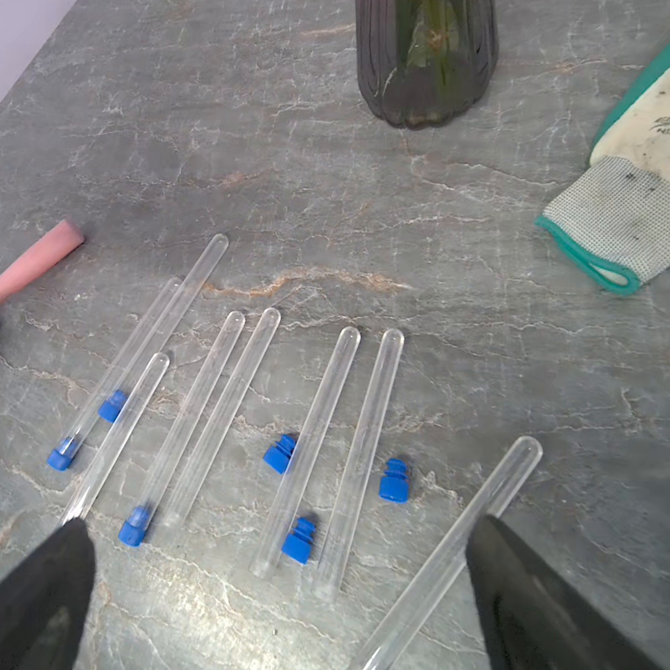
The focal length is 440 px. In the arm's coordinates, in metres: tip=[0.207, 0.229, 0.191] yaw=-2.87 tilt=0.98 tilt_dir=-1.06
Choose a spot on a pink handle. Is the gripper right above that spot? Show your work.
Pink handle: at (64, 236)
Spot straight below the gripper: (383, 543)
Gap right in the image: about -0.265 m
Gap up in the image: about 0.233 m
Image right, in the arm's axes = (cos(yaw), sin(yaw)) = (cos(-2.87), sin(-2.87)) = (-0.963, -0.268)
Image up, in the arm's axes = (-sin(yaw), cos(yaw)) = (0.268, -0.963)
Move = gap right * image right + gap up * image up = -0.265 * (-0.963, -0.268) + 0.233 * (0.268, -0.963) = (0.318, -0.153) m
Target = tip + move = (0.207, 0.229) + (0.318, -0.153) = (0.525, 0.076) m
Distance to move = sqrt(0.318^2 + (-0.153)^2) = 0.353 m
Lined up (within 0.02 m)? 0.353 >= 0.02, so no
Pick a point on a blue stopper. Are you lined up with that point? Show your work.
Blue stopper: at (298, 542)
Spot straight below the gripper: (383, 543)
Gap right in the image: about -0.049 m
Gap up in the image: about 0.000 m
Image right, in the arm's axes = (cos(yaw), sin(yaw)) = (cos(-2.87), sin(-2.87)) = (-0.963, -0.268)
Image up, in the arm's axes = (-sin(yaw), cos(yaw)) = (0.268, -0.963)
Move = gap right * image right + gap up * image up = -0.049 * (-0.963, -0.268) + 0.000 * (0.268, -0.963) = (0.047, 0.013) m
Target = tip + move = (0.207, 0.229) + (0.047, 0.013) = (0.254, 0.242) m
Distance to move = sqrt(0.047^2 + 0.013^2) = 0.049 m
Lined up (within 0.02 m)? 0.049 >= 0.02, so no
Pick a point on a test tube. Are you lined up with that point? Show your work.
Test tube: at (294, 480)
Spot straight below the gripper: (383, 543)
Gap right in the image: about -0.051 m
Gap up in the image: about 0.032 m
Image right, in the arm's axes = (cos(yaw), sin(yaw)) = (cos(-2.87), sin(-2.87)) = (-0.963, -0.268)
Image up, in the arm's axes = (-sin(yaw), cos(yaw)) = (0.268, -0.963)
Move = gap right * image right + gap up * image up = -0.051 * (-0.963, -0.268) + 0.032 * (0.268, -0.963) = (0.058, -0.017) m
Target = tip + move = (0.207, 0.229) + (0.058, -0.017) = (0.265, 0.212) m
Distance to move = sqrt(0.058^2 + (-0.017)^2) = 0.060 m
Lined up (within 0.02 m)? 0.060 >= 0.02, so no
